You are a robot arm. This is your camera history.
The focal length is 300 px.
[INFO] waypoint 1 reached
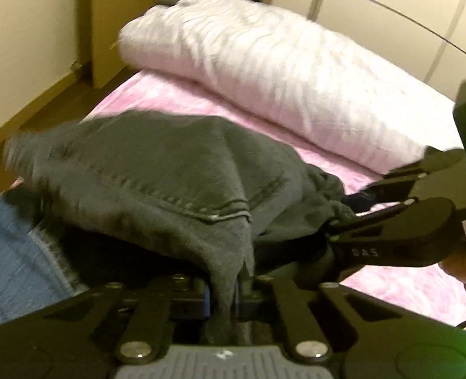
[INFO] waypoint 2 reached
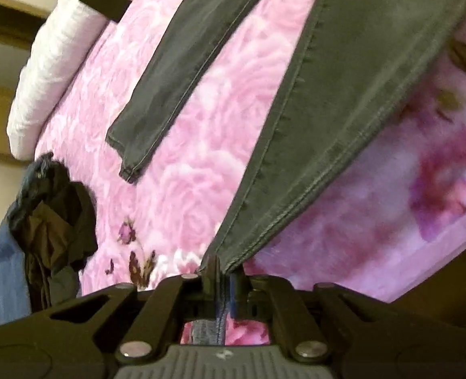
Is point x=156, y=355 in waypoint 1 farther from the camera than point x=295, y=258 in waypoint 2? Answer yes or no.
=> No
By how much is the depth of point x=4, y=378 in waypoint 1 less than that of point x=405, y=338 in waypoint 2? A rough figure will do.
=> 20 mm
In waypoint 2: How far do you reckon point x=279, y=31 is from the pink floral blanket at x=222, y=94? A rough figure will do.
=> Approximately 93 mm
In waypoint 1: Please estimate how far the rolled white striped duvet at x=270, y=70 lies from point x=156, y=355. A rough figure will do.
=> Approximately 548 mm
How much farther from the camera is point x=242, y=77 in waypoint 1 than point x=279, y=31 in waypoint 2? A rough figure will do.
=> 256 mm
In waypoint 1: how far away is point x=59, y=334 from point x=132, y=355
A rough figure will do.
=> Approximately 21 mm
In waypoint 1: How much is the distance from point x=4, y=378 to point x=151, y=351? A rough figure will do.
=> Approximately 36 mm
